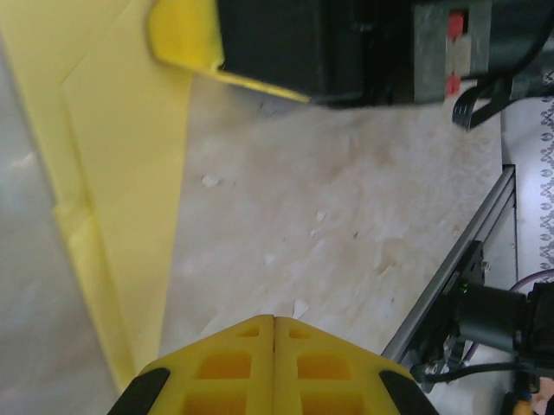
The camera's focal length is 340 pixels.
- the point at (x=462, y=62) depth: 9cm.
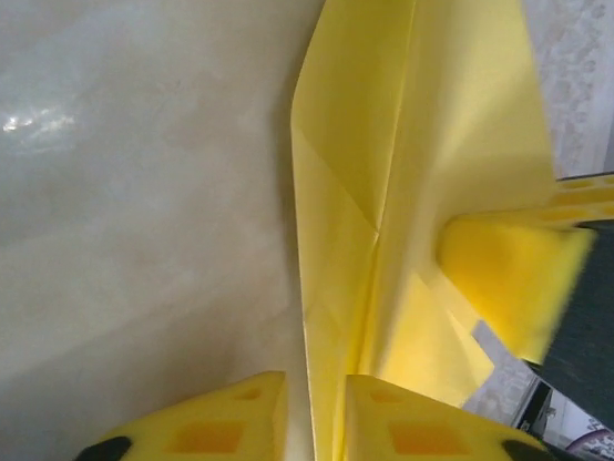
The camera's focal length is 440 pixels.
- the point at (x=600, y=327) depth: 9cm.
